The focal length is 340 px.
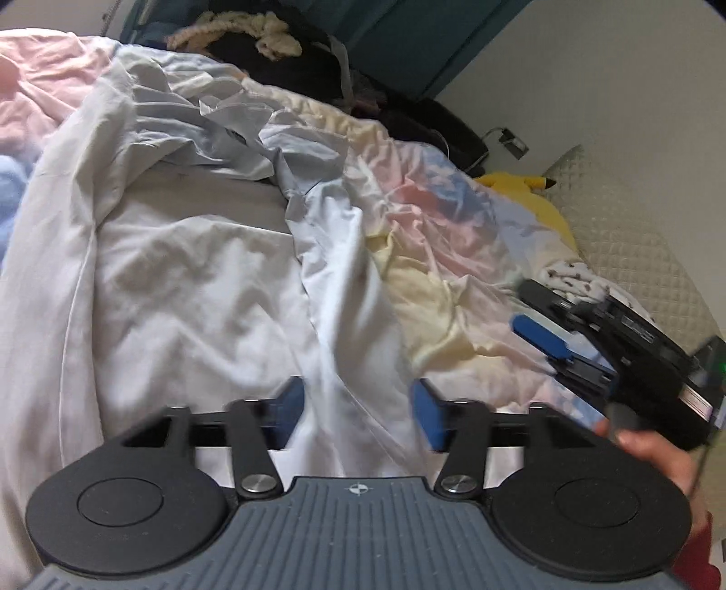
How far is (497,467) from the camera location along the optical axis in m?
0.263

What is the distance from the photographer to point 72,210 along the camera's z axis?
13.9cm

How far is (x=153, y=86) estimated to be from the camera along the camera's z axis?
0.253m

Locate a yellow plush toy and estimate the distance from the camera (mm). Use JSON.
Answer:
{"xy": [522, 186], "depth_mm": 997}

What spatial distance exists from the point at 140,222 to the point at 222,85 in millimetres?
305

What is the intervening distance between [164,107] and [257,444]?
32.3cm

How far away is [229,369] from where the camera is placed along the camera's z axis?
18.0cm

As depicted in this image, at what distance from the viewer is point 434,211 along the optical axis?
0.617 m

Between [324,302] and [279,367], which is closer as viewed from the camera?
[279,367]

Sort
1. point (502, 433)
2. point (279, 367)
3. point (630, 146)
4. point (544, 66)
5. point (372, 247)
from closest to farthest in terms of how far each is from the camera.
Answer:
point (502, 433) → point (279, 367) → point (372, 247) → point (630, 146) → point (544, 66)

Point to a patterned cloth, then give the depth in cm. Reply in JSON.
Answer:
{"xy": [572, 277], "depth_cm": 68.1}

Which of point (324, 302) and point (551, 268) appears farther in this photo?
point (551, 268)

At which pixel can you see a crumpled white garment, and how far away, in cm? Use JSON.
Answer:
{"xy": [182, 282], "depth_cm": 19.3}

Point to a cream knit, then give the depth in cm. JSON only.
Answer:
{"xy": [272, 55], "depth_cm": 92.8}

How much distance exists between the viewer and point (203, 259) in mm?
211

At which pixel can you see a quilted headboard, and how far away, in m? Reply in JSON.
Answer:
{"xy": [635, 227], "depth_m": 0.960}

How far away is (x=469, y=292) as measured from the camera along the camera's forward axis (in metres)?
0.502

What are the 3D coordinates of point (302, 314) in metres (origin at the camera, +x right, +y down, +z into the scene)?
(-0.041, 0.008, 0.248)

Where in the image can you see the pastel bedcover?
(431, 218)

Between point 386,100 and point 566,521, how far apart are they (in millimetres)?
1905

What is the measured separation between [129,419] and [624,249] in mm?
1434

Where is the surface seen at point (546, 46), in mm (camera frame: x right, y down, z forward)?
(1019, -1393, 1226)

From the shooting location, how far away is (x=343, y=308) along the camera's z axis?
0.769 feet
